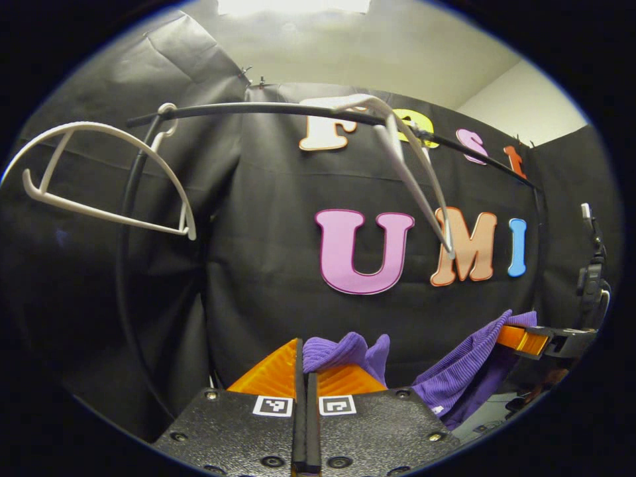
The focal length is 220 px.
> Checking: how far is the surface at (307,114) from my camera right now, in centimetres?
About 22.6 centimetres from the camera.
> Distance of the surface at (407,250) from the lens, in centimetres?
Maybe 62.2 centimetres.
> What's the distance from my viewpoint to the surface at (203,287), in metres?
The camera is 0.554 metres from the surface at (203,287).
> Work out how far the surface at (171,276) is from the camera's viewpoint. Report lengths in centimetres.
41.3 centimetres or so.
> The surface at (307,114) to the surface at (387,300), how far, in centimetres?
It comes to 59.3 centimetres.
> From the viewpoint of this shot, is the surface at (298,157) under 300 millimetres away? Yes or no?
No
